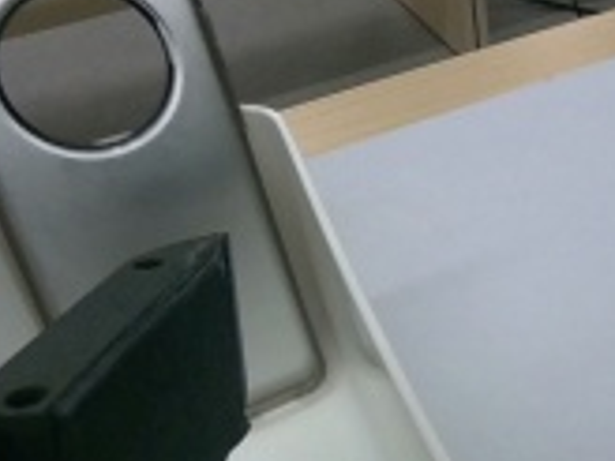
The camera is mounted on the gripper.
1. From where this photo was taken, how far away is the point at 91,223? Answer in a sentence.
The point at 91,223 appears at a camera distance of 0.283 metres.
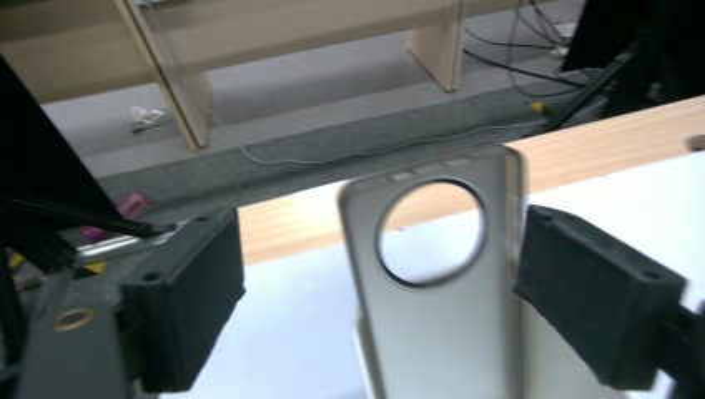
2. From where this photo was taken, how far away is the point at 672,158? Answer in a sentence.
The point at 672,158 appears at a camera distance of 0.345 metres.
